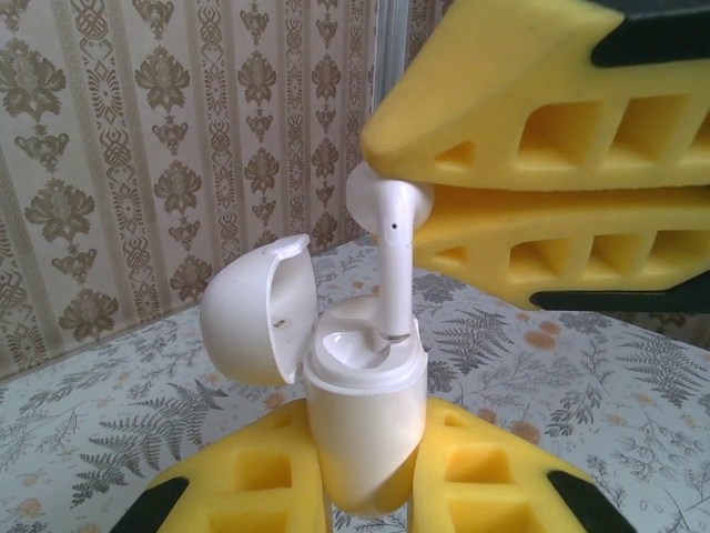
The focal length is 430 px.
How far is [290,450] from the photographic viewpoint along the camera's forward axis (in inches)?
2.68

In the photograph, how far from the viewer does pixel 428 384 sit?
486mm

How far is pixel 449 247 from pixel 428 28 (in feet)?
2.600

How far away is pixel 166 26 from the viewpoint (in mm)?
510

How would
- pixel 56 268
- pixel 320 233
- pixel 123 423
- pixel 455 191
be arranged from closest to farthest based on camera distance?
1. pixel 455 191
2. pixel 123 423
3. pixel 56 268
4. pixel 320 233

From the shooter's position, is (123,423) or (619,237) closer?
(619,237)

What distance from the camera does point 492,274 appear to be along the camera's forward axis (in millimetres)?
83

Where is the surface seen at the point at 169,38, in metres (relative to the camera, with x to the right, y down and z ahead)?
(-0.228, -0.275, 0.515)

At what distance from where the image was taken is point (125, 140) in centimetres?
51.3

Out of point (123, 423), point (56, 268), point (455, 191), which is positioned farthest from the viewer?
point (56, 268)

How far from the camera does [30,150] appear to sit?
1.462 feet

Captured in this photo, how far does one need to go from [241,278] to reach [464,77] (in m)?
0.045

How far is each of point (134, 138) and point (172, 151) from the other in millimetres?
50

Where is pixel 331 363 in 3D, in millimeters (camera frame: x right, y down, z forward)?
(-4, 15, 67)

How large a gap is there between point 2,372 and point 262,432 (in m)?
0.572

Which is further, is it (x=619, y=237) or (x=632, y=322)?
(x=632, y=322)

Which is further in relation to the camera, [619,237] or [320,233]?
[320,233]

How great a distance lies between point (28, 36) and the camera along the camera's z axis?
0.419m

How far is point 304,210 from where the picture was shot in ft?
2.562

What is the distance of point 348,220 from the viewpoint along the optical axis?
88.8cm

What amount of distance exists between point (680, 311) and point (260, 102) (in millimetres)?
644

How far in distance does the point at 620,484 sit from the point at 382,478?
0.415 metres

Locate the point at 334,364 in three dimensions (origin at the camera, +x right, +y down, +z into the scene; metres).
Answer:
(-0.004, 0.015, 0.066)
